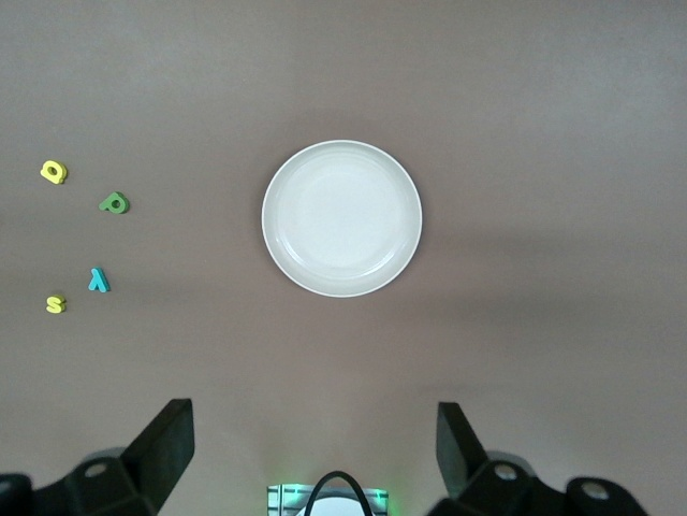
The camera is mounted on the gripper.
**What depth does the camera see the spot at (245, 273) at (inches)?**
22.1 in.

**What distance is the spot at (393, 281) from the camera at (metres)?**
0.563 m.

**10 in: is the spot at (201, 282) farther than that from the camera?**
Yes.

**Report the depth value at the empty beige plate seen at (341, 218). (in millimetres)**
536 mm.

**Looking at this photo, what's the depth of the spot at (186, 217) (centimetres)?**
53.9 cm.

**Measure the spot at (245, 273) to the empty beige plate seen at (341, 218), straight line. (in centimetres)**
15.2 cm.

